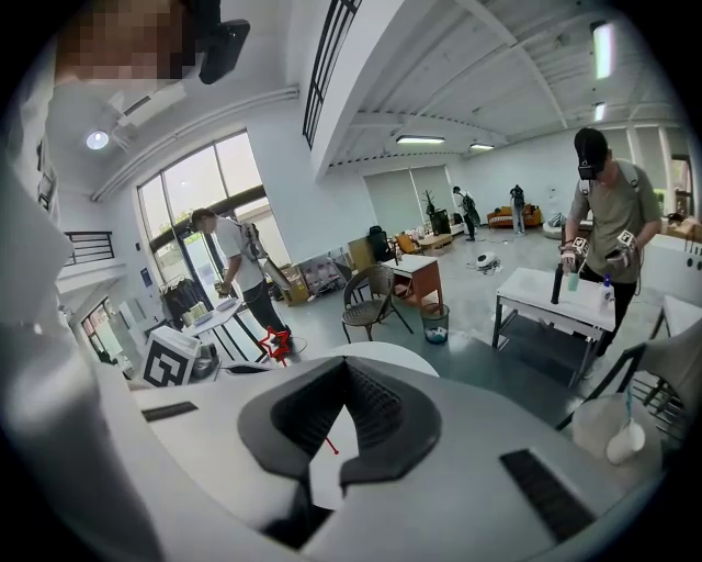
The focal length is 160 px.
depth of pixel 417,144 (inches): 130.9
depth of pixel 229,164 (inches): 121.0
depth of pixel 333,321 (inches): 92.6
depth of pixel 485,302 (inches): 71.1
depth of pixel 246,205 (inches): 136.6
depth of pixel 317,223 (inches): 150.3
